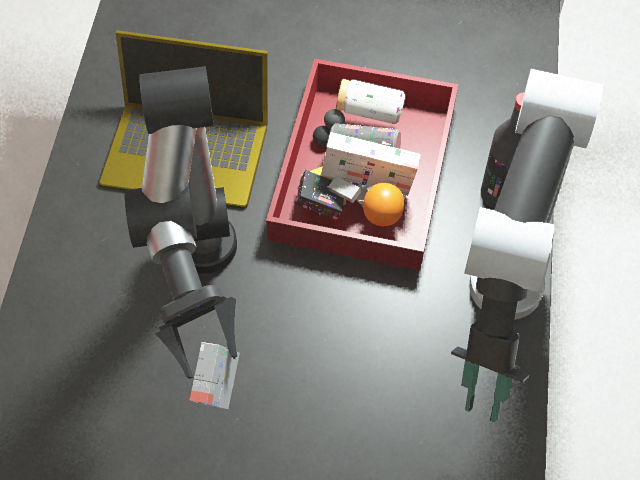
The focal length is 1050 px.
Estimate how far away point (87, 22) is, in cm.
323.1
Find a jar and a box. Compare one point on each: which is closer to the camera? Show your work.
Jar: pixel (370, 101), depth ≈ 205.9 cm
Box: pixel (214, 376), depth ≈ 151.0 cm
Depths: 151.0 < 205.9
Answer: box
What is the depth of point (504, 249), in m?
1.554
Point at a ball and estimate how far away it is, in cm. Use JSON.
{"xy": [333, 118], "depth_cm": 208.8}
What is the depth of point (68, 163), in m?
2.124
